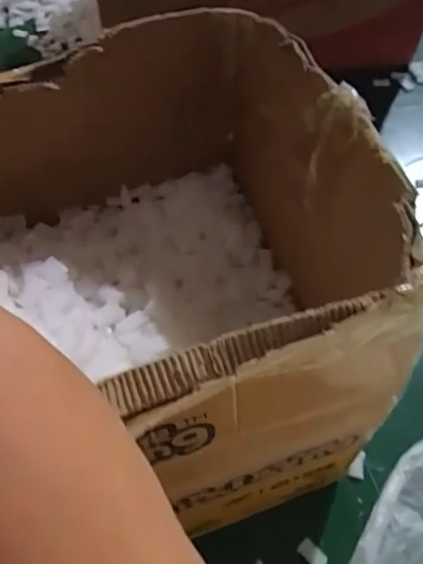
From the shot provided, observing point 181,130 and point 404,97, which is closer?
point 181,130

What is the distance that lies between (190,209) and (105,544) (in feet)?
1.39

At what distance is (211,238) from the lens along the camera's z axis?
22.65 inches

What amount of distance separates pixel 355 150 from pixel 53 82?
0.814 feet

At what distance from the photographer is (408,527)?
0.59 m

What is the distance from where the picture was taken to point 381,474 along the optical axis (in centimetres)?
62.1

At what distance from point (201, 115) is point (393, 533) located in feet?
1.63

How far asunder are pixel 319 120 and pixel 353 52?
68.1 cm

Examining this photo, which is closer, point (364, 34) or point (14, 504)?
point (14, 504)

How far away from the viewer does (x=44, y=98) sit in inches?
21.75

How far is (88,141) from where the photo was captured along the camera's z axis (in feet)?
2.05

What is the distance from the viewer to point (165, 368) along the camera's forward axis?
279mm

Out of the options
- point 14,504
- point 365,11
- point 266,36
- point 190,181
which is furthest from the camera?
point 365,11

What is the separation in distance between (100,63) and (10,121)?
0.16 metres

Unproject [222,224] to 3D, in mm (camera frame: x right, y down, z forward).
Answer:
(12, -65, 579)

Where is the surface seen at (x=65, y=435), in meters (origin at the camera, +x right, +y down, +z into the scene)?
(-0.055, 0.058, 0.204)

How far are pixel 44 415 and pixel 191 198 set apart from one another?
1.371ft

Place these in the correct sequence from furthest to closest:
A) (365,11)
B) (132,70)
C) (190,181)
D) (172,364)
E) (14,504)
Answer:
1. (365,11)
2. (190,181)
3. (132,70)
4. (172,364)
5. (14,504)

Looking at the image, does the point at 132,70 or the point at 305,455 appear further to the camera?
the point at 132,70

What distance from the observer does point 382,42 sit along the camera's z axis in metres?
0.95

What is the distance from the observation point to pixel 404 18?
2.977ft

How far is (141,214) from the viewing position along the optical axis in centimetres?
58.7

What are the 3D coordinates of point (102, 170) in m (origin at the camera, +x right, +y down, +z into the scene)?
(-0.143, -0.147, 0.674)
